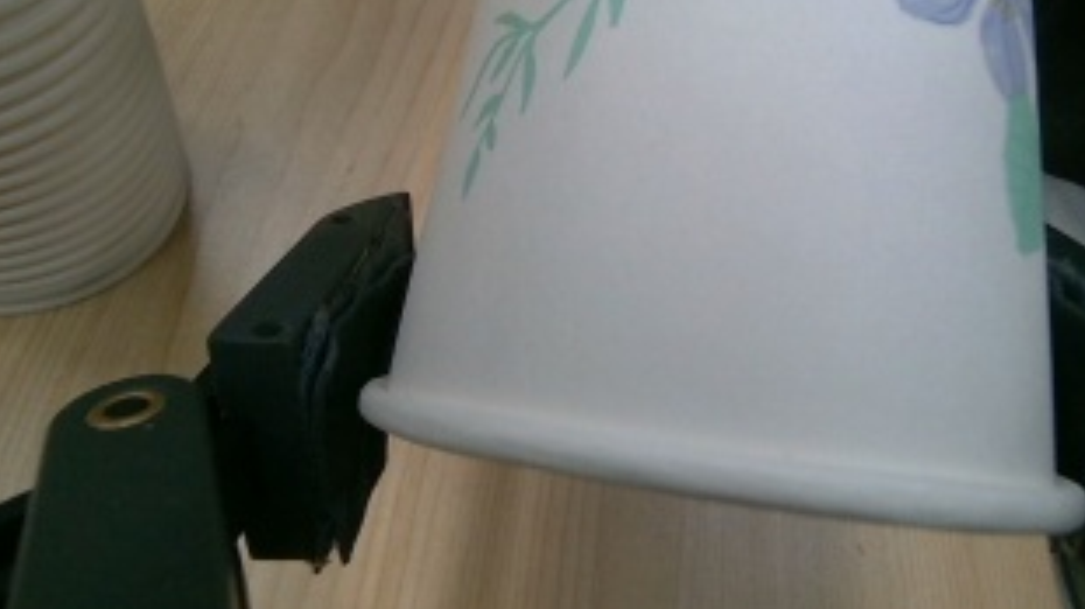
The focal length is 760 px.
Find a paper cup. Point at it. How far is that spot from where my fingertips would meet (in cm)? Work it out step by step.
Where the fingertips would meet: pixel (659, 285), depth ≈ 11.4 cm
Paper cup: pixel (726, 313), depth ≈ 6.1 cm
Ahead = object depth - fingertip depth = 6.1 - 11.4 = -5.3 cm
Right of the fingertips ≈ 0.1 cm
Down from the fingertips ≈ -0.1 cm
Distance = sqrt(ahead^2 + right^2 + down^2) = sqrt((-5.3)^2 + 0.1^2 + (-0.1)^2) = 5.3 cm
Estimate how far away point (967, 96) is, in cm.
6.7
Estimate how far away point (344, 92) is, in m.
0.236
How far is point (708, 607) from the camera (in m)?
0.186
